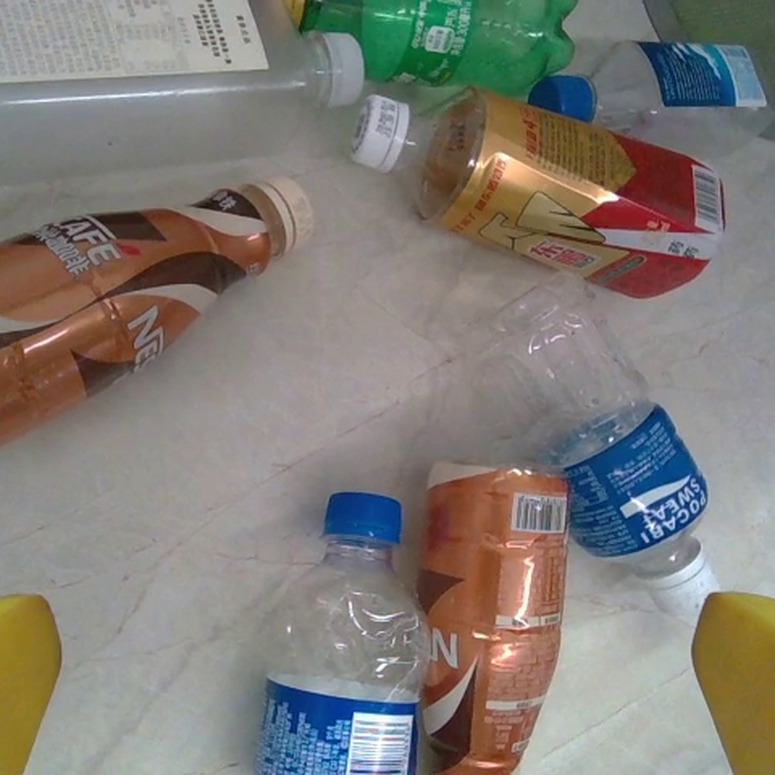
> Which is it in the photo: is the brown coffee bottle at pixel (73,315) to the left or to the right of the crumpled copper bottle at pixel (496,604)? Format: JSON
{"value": "left"}
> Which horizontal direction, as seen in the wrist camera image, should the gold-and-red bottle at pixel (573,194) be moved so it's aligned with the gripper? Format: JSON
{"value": "left"}
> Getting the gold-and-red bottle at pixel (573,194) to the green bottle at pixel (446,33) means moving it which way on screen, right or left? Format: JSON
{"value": "left"}
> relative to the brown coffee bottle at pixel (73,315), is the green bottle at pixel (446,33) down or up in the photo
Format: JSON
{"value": "up"}
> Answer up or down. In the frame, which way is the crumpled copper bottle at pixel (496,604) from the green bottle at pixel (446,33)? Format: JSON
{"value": "down"}
